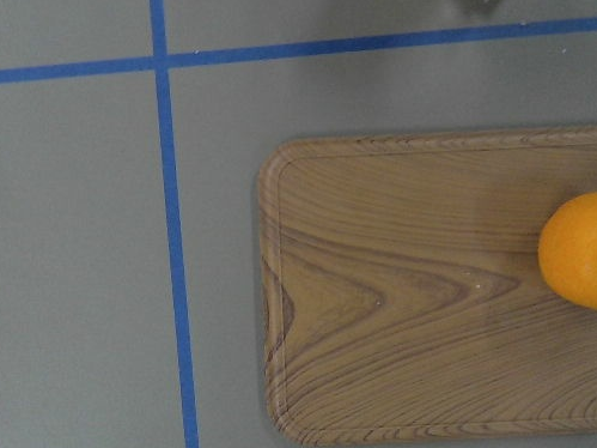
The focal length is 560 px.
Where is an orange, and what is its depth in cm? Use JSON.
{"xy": [590, 241], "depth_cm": 34.0}
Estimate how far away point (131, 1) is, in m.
0.408
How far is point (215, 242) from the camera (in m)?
0.410
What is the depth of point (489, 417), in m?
0.395
